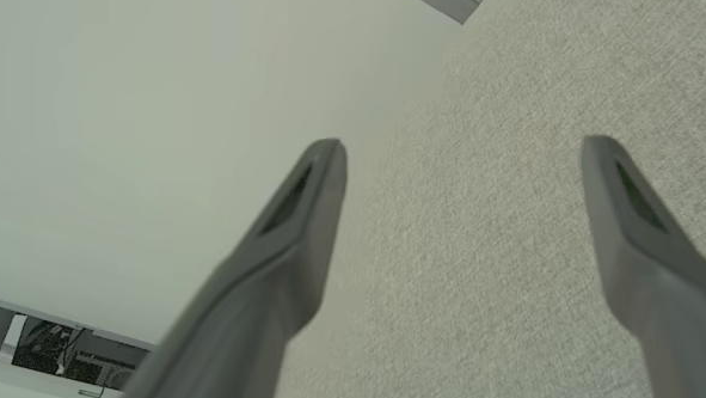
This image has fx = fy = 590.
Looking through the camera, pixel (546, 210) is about 26 cm away.
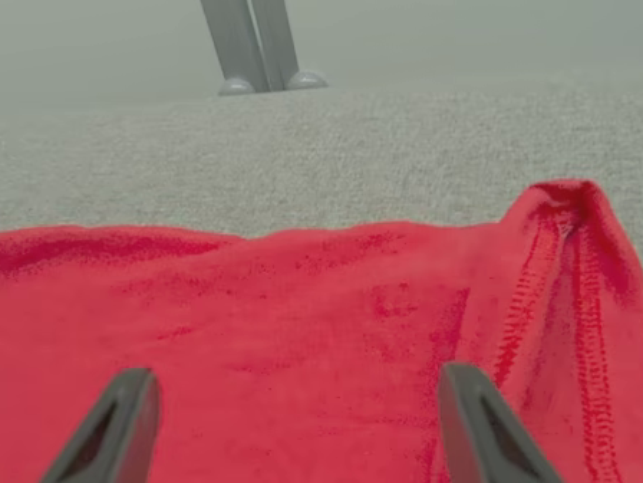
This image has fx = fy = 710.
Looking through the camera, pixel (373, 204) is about 25 cm away.
